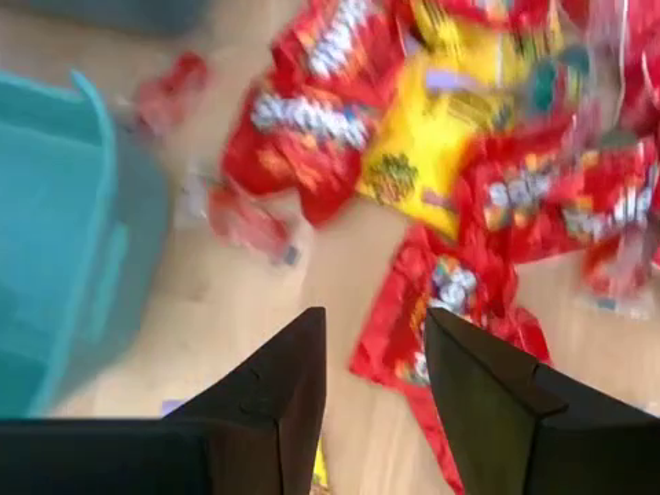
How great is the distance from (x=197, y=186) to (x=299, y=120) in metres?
0.064

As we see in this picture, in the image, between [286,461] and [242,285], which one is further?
[242,285]

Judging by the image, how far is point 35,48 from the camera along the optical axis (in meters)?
0.241

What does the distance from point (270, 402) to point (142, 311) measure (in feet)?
0.598

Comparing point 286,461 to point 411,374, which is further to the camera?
point 411,374

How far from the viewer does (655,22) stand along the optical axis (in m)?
0.199

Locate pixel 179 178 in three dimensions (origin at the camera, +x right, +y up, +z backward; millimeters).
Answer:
(-77, 36, -230)

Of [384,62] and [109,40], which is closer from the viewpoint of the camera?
[384,62]

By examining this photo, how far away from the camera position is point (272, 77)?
218 mm

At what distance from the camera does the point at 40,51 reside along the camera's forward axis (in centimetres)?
24.1

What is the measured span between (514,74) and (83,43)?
0.222m

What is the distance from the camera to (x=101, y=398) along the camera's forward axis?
22.8 centimetres

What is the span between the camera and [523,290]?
0.216 metres

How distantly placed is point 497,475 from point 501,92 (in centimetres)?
18.7

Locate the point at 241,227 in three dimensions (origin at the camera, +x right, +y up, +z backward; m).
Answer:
(-0.043, 0.010, -0.218)

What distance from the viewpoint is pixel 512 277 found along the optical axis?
20.2cm

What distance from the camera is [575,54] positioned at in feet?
0.674

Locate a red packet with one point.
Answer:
(440,297)
